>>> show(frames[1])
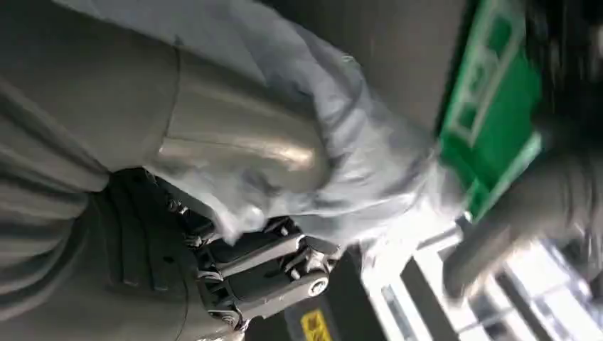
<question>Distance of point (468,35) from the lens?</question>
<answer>27.7 cm.</answer>
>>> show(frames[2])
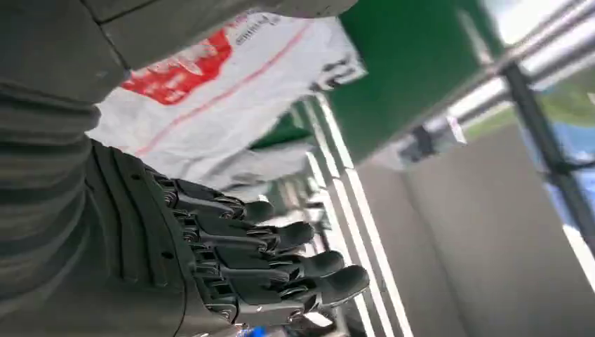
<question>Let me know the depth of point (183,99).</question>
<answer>32.3 cm.</answer>
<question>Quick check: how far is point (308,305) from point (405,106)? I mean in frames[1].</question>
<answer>23.8 cm.</answer>
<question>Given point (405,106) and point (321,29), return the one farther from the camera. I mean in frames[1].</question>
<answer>Point (405,106).</answer>
